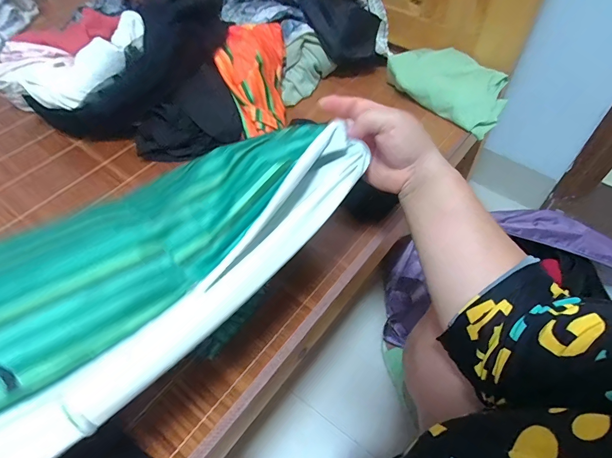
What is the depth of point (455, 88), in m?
0.66
